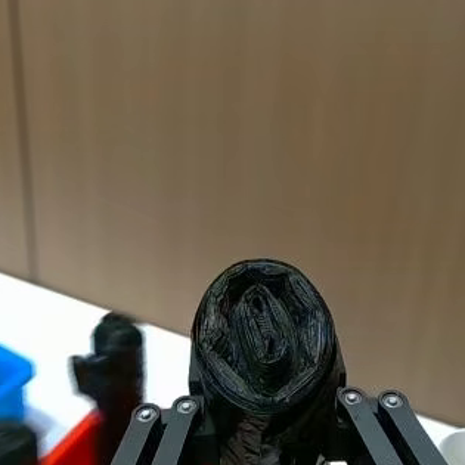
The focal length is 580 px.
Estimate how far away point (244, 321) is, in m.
0.140
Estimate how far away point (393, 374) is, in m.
0.562
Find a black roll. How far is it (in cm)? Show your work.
Location: (269, 360)
Edges: (200, 382), (339, 352)
Size in pixels = sqrt((339 - 200)**2 + (382 - 352)**2) = 142 px
True size ~ 3.3 cm
Distance = focal length * true size / size in pixels = 580 * 3.3 / 142 = 13.5 cm
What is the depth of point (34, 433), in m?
0.301
